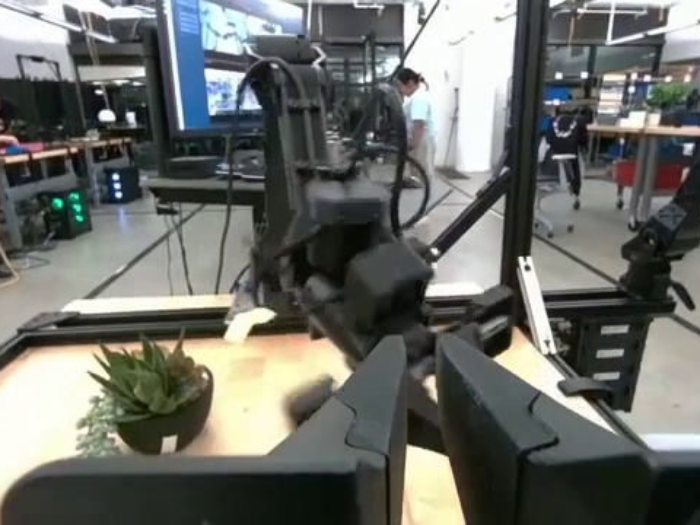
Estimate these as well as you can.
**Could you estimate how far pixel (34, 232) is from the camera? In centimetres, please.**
The depth is 438.5 cm.

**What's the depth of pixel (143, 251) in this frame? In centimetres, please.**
It's 414.0 cm away.

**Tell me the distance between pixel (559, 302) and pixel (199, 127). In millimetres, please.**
That's roughly 996 mm.

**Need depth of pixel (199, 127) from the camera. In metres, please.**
About 1.270 m.

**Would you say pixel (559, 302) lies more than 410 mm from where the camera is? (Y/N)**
Y

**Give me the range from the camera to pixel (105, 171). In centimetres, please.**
Pixel (105, 171) sits about 557.5 cm away.

